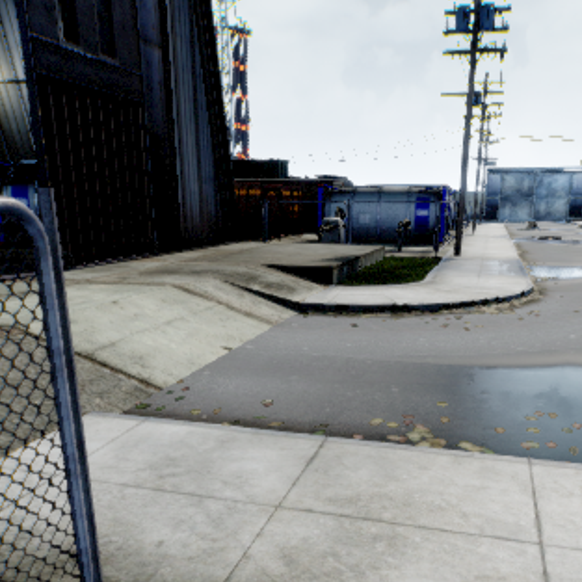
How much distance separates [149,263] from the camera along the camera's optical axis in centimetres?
1718

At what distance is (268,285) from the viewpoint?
1458cm

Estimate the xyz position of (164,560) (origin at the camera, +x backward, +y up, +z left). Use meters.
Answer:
(-3.56, -1.71, 0.80)

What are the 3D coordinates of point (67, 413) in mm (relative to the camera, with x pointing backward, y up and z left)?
(-2792, -592, 1048)

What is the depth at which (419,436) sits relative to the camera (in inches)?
239

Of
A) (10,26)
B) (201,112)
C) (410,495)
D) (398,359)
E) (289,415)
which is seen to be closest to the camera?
(410,495)

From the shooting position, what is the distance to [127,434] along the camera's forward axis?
5723 mm

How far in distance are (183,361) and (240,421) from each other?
255 centimetres

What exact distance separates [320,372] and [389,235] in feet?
85.0

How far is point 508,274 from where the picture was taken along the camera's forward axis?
18.9 m

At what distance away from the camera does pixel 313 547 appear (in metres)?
3.67

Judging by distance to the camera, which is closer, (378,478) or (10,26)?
(378,478)

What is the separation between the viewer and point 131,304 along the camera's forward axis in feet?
35.1

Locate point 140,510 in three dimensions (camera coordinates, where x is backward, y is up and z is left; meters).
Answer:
(-4.21, -1.62, 1.11)

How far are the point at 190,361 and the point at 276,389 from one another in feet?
5.90

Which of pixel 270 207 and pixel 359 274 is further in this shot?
pixel 270 207

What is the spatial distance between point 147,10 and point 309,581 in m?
19.3

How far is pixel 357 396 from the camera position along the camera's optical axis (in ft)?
24.4

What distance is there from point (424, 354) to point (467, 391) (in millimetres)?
2007

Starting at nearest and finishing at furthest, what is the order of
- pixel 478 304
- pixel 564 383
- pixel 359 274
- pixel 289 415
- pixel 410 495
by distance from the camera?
pixel 410 495
pixel 289 415
pixel 564 383
pixel 478 304
pixel 359 274

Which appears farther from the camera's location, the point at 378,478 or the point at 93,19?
the point at 93,19

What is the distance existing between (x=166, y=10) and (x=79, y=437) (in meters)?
19.6

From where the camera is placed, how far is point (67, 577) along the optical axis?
3.41m
